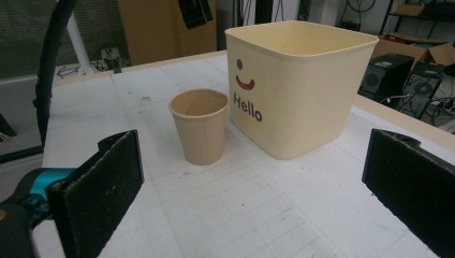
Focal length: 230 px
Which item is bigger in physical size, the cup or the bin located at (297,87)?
The bin.
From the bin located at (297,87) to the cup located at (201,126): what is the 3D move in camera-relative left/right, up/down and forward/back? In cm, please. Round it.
11 cm to the left, 4 cm down and 1 cm forward.
